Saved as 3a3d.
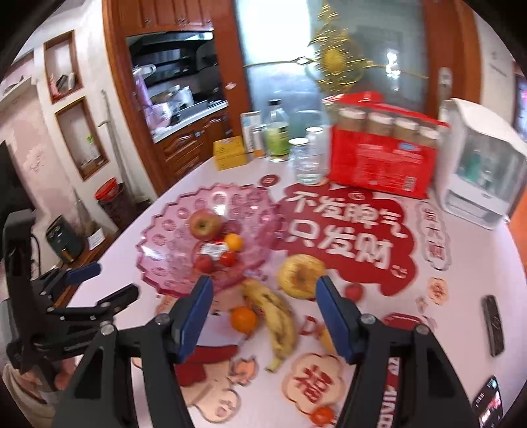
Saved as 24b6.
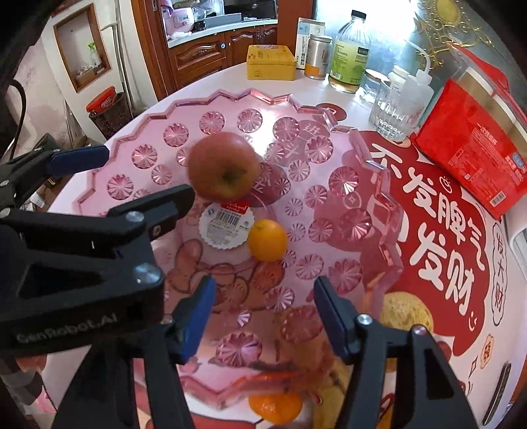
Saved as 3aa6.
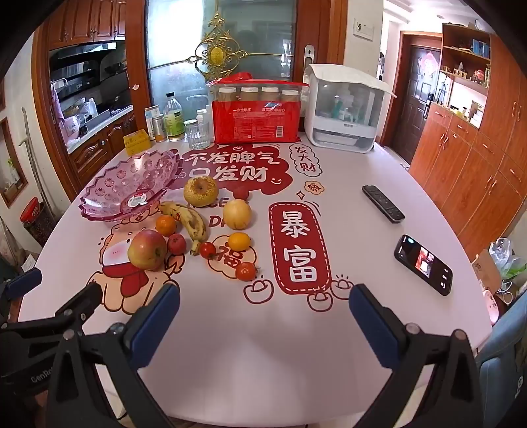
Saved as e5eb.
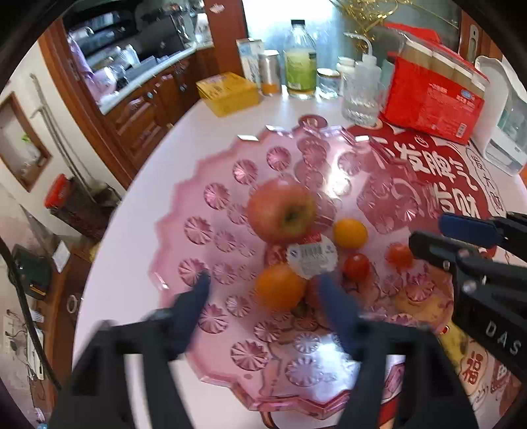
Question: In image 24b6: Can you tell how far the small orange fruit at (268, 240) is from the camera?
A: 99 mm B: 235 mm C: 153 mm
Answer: C: 153 mm

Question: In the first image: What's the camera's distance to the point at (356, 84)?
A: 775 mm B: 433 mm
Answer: B: 433 mm

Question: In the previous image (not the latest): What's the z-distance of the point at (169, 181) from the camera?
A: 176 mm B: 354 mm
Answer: B: 354 mm

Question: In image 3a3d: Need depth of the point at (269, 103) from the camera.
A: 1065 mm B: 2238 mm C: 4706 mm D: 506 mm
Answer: D: 506 mm

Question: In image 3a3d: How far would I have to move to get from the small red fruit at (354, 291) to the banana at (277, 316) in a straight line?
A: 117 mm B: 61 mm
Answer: A: 117 mm

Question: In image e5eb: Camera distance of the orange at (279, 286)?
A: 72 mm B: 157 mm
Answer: B: 157 mm

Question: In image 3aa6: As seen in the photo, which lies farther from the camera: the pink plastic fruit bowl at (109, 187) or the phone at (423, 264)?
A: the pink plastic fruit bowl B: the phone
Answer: A: the pink plastic fruit bowl

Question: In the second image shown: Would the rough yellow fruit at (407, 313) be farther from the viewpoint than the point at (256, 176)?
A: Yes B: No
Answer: B: No

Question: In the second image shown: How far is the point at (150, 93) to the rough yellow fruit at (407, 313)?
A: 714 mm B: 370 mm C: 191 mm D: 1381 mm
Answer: D: 1381 mm

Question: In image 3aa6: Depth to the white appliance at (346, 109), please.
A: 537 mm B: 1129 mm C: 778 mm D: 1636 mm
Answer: A: 537 mm

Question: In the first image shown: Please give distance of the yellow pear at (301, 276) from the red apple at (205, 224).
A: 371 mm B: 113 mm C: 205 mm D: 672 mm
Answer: C: 205 mm

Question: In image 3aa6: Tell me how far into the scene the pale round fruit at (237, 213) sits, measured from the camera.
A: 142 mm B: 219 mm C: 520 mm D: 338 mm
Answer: D: 338 mm

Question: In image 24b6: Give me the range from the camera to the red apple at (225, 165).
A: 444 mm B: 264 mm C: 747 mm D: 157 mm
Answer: D: 157 mm

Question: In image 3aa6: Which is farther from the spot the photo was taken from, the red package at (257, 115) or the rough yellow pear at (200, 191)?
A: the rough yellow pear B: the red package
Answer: B: the red package

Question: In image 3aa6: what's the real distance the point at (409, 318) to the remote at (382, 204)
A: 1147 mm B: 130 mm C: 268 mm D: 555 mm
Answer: C: 268 mm

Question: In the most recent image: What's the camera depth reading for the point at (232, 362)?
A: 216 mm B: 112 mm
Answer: B: 112 mm

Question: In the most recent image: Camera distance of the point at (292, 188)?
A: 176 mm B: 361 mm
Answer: A: 176 mm

